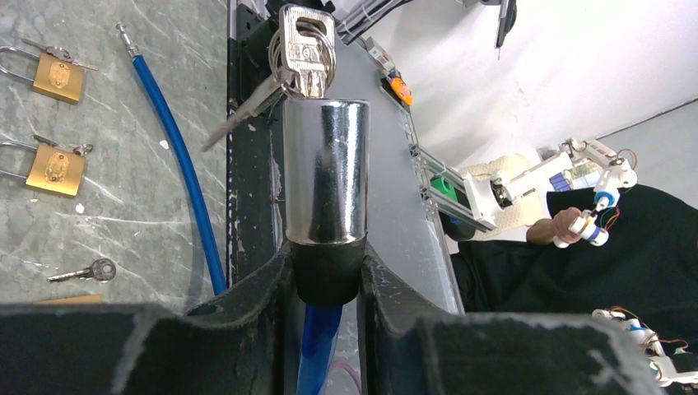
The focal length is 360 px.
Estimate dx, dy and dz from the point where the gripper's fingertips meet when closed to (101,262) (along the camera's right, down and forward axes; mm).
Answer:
(-192, 33, 134)

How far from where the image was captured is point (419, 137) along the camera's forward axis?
1.734 metres

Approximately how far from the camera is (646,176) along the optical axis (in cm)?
203.3

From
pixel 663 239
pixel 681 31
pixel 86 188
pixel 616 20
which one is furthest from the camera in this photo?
pixel 681 31

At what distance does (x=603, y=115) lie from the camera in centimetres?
192.5

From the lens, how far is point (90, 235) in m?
0.285

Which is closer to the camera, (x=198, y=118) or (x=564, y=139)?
(x=198, y=118)

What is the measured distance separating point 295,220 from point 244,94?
428mm

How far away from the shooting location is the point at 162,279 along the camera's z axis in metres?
0.315

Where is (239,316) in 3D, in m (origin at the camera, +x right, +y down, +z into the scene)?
(-0.022, 0.023, 0.070)

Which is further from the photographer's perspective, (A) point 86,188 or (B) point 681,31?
(B) point 681,31

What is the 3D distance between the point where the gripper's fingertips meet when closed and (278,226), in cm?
30.6

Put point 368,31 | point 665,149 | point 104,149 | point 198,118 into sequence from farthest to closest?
point 665,149 → point 368,31 → point 198,118 → point 104,149

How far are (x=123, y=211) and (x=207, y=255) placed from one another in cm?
8.4

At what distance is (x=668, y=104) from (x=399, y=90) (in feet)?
6.507

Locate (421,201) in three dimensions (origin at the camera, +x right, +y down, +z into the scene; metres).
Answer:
(0.171, 0.003, 0.825)

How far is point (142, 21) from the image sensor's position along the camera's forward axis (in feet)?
1.326

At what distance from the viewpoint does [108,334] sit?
0.106 ft

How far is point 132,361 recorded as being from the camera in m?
0.034

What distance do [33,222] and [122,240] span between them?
6.0 cm

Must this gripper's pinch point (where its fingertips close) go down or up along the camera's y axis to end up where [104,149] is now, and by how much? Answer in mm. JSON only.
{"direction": "up", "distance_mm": 63}

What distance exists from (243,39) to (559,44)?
1.298 metres

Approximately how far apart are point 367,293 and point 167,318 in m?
0.058

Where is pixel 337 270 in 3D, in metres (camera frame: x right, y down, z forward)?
(-0.003, 0.020, 0.103)

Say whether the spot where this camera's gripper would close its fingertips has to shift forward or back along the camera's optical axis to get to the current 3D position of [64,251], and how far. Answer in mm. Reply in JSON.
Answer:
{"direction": "forward", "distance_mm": 118}

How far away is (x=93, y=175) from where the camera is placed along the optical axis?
303mm

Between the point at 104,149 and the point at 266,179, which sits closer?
the point at 104,149
